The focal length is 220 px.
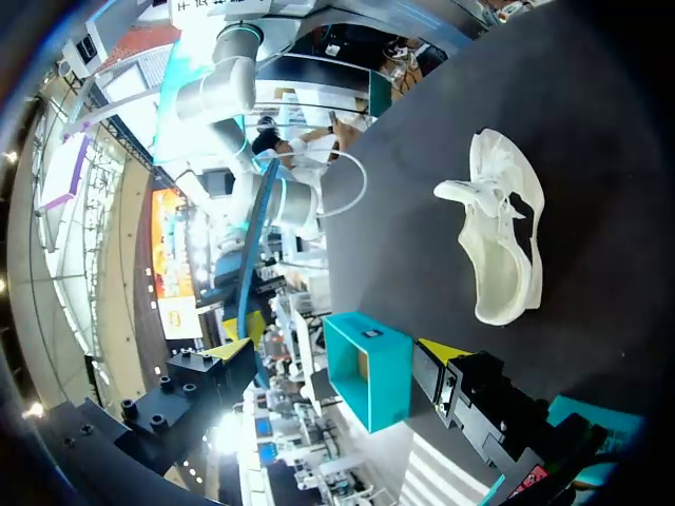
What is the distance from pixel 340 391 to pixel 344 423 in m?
4.048

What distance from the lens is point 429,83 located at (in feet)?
1.181

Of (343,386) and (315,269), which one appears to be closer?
(343,386)

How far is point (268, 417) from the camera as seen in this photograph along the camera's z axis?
5163 mm

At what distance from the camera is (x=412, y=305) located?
0.541 meters

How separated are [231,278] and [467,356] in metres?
0.284

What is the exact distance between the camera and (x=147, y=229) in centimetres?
454.3

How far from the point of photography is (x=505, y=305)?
0.218 metres

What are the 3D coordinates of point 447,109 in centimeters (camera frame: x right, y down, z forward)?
(23.3, -30.9, 34.3)

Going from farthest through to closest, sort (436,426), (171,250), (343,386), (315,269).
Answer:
1. (171,250)
2. (315,269)
3. (343,386)
4. (436,426)

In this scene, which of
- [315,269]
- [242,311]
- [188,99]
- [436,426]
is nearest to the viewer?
[242,311]

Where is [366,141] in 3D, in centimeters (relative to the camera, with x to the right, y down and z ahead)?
(10.3, -38.5, 66.2)

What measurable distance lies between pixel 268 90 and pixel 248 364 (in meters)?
3.208

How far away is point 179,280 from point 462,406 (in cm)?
707.4

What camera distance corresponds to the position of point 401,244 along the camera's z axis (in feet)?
1.868

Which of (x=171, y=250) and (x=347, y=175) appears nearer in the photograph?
(x=347, y=175)

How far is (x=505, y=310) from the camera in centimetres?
21.3

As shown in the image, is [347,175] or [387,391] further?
[347,175]

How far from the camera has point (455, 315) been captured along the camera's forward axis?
40.8cm

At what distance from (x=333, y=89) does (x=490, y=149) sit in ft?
6.463

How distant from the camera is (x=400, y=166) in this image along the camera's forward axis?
53.0 cm

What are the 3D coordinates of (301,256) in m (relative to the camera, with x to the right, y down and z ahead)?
(-0.321, -0.015, 2.081)

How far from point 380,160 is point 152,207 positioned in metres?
6.898
